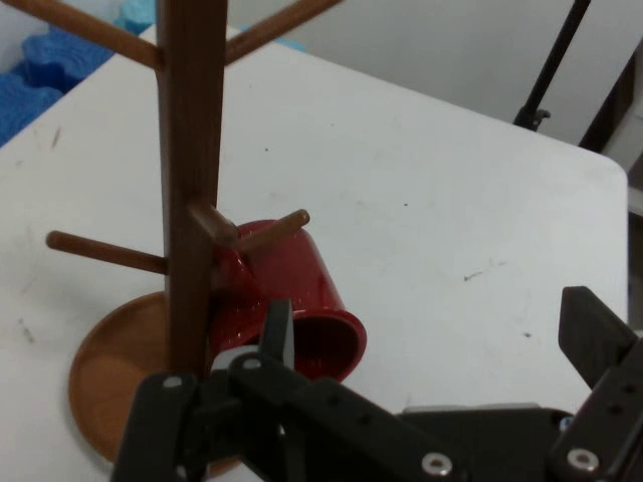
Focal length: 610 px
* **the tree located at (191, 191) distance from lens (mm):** 263
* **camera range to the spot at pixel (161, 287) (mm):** 459
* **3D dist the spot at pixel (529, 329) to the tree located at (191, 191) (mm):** 354
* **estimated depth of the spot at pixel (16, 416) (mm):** 385
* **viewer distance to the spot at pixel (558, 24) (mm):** 1013
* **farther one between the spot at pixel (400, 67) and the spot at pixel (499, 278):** spot at pixel (400, 67)
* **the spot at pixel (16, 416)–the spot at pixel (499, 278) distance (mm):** 395
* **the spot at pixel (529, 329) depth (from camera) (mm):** 513
